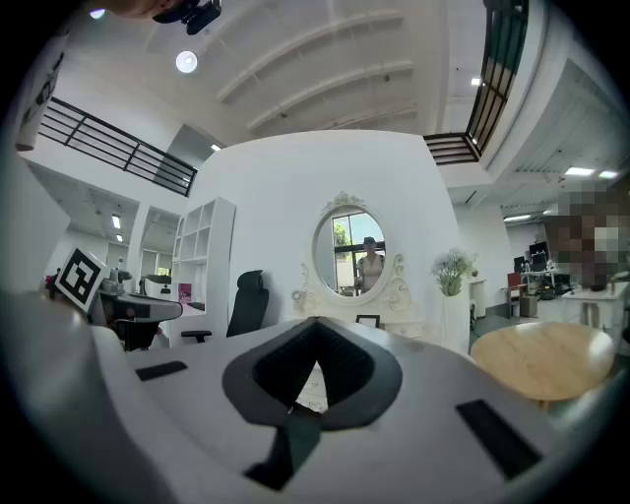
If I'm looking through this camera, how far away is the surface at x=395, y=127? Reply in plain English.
The estimated depth of the surface at x=395, y=127 from the camera is 351 cm.

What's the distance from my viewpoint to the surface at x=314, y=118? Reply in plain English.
The photo places the surface at x=314, y=118 at a depth of 415 cm.

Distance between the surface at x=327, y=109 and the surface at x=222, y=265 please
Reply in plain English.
As the crow flies, the surface at x=327, y=109 to the surface at x=222, y=265 is 551 cm.

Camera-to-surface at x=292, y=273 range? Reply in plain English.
The surface at x=292, y=273 sits 103 cm from the camera.

